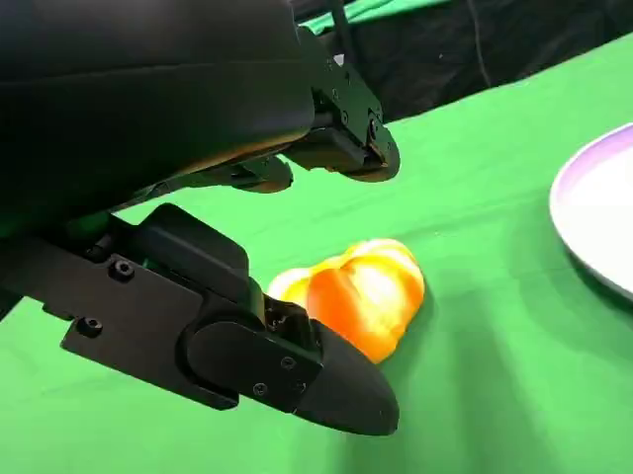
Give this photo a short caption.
Black robot hand over an orange-yellow object
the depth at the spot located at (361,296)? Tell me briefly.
Approximately 21.2 cm.
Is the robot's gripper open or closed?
It's open
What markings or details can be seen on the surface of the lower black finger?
It has several small round screws set into its smooth black surface.
